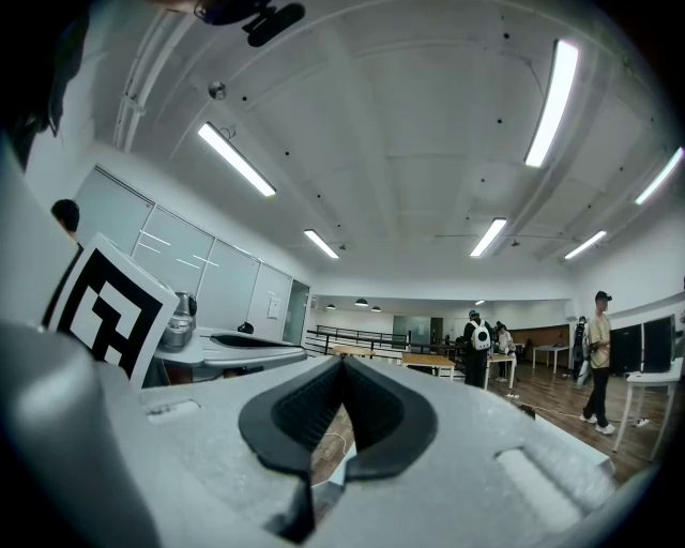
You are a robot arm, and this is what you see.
Is the point at <487, 283> nearer the camera than the point at <233, 272> is? (yes/no)
Answer: no
Which is farther away in this picture, the point at <364, 163> or the point at <346, 318>?
Answer: the point at <346, 318>
What is the depth value of the point at <465, 150> (feet)?
Answer: 5.2 feet
distance from the point at <487, 250> to the point at <233, 272> (feet)?
Answer: 19.3 feet
Measure the straight-line distance from the point at <346, 212> to the point at <364, 163>. I need it in feet.
Answer: 4.3 feet
I want to know how far the point at <487, 250> is from the camera. I need it in feet.
Answer: 11.2 feet
How far is the point at <346, 212> from where the picture was taken (feet)?
Answer: 11.2 feet
